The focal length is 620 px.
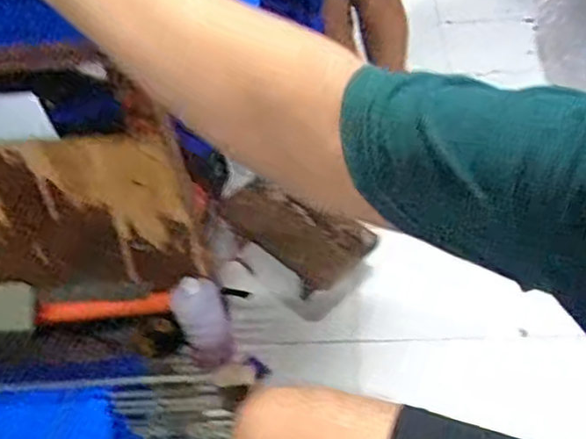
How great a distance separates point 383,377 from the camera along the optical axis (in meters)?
1.269

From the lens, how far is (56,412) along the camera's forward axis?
2.539 feet

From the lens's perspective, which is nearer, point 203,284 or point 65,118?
point 65,118

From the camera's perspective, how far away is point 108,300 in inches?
48.04

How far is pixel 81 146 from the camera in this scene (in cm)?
98.0

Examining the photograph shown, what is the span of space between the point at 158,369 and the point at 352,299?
0.403 metres

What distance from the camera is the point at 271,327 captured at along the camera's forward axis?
129.7cm

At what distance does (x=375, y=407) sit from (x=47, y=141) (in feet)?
2.157

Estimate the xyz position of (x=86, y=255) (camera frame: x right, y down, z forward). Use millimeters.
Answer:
(-357, 61, 1148)

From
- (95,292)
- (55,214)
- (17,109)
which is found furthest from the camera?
(95,292)

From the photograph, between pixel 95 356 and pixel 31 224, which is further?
pixel 95 356

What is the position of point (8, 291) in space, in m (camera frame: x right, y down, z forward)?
(-0.507, 0.128, 1.199)

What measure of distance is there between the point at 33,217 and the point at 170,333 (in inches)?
14.48

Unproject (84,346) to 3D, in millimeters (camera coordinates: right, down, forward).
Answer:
(-408, 251, 1309)

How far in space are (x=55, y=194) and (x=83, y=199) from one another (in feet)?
0.138

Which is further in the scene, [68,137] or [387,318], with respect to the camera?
[387,318]

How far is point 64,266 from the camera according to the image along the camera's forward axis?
1167 mm

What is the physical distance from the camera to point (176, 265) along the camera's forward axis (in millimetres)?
1153

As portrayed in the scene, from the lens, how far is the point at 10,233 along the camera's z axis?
3.651 feet

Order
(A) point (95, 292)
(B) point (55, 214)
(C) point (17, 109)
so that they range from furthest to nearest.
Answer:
1. (A) point (95, 292)
2. (B) point (55, 214)
3. (C) point (17, 109)

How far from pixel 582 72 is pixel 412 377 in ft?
3.069

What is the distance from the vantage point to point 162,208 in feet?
3.443

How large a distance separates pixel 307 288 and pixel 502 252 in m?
1.125
